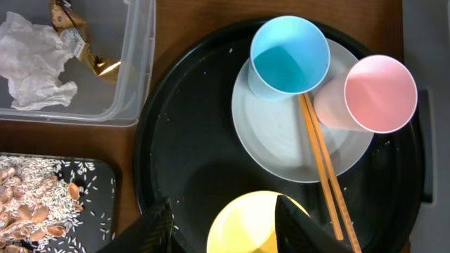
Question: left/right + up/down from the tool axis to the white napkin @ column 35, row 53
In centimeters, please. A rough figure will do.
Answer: 21 cm to the left / 4 cm up.

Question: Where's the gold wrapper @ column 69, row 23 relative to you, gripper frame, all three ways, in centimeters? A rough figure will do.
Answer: 17 cm to the left / 7 cm up / 21 cm forward.

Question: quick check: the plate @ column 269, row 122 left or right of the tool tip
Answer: Right.

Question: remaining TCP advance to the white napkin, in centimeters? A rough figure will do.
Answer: 19 cm.

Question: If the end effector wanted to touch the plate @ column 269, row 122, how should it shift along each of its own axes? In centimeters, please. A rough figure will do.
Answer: 6 cm to the right / 5 cm down / 20 cm forward.

